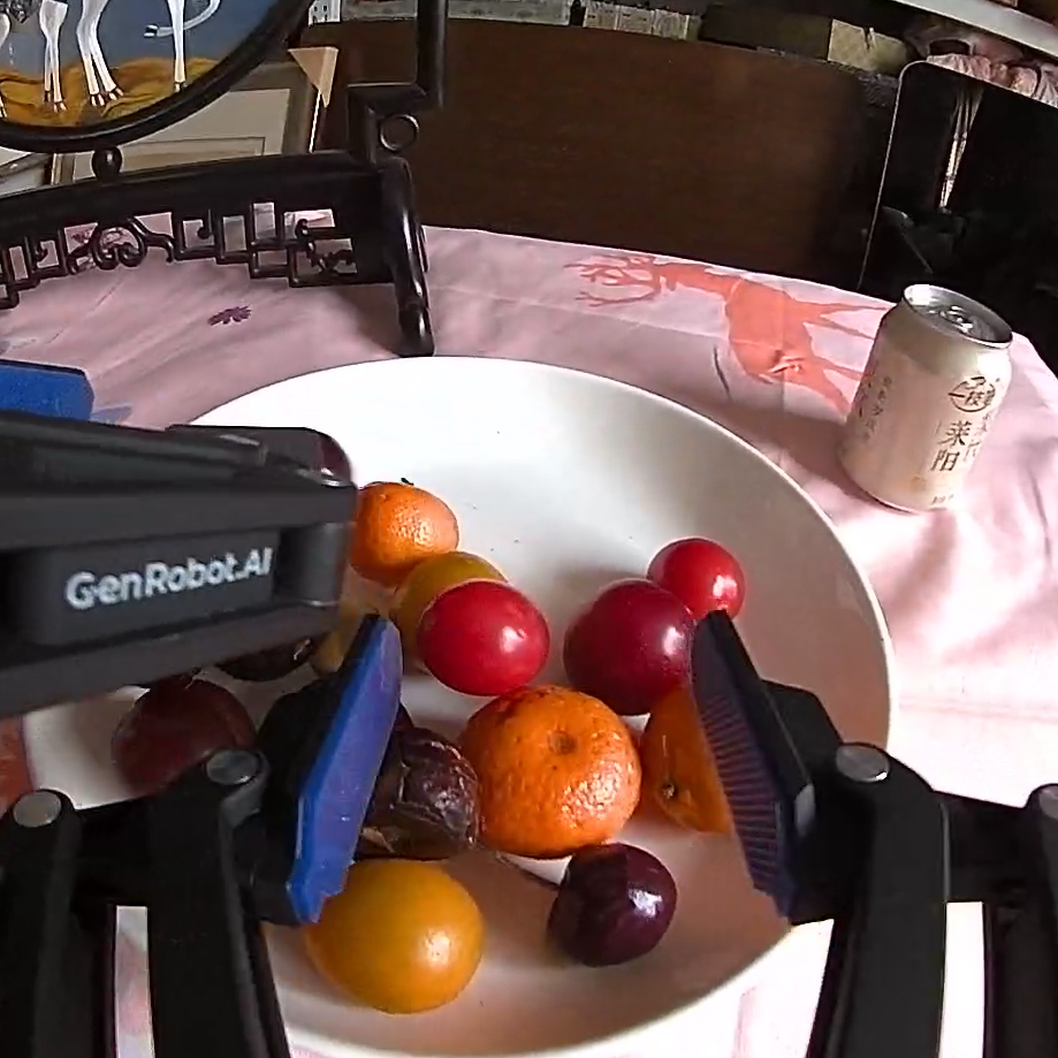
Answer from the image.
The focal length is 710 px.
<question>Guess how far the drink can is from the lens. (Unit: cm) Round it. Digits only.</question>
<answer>26</answer>
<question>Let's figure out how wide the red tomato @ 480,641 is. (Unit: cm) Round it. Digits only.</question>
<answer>3</answer>
